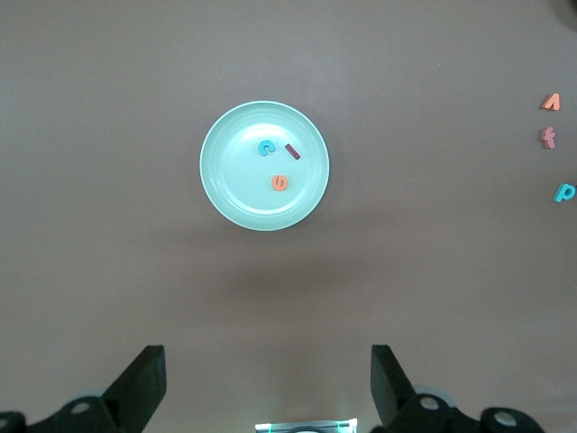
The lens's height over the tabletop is 22.2 inches.
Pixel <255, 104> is 0.9 inches above the tabletop.
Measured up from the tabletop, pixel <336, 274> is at 0.0 inches.
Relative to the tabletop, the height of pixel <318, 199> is 0.9 inches.
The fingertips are 16.4 inches off the tabletop.
